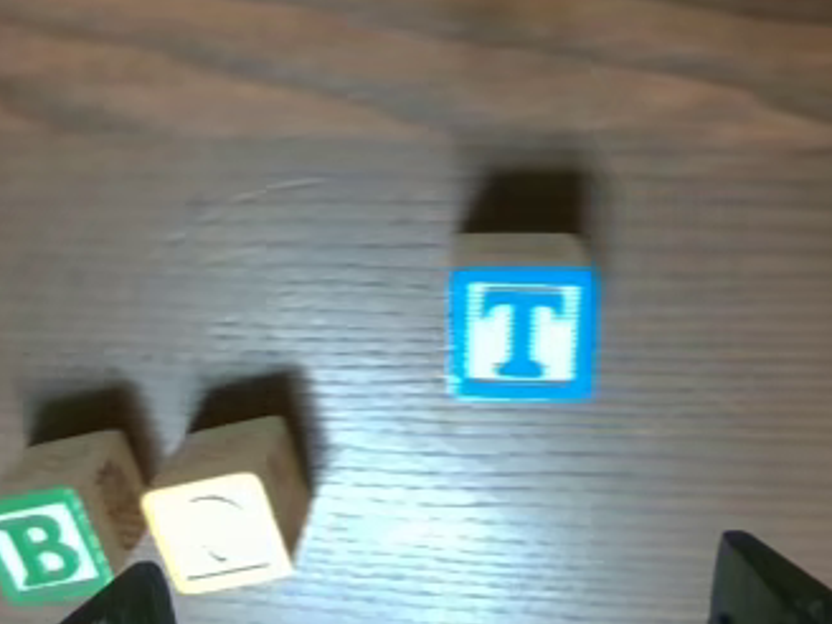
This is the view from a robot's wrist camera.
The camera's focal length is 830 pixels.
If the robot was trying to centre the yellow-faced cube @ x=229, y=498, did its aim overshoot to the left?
No.
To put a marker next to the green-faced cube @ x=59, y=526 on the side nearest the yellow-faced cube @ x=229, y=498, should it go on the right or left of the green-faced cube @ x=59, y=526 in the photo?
Right.
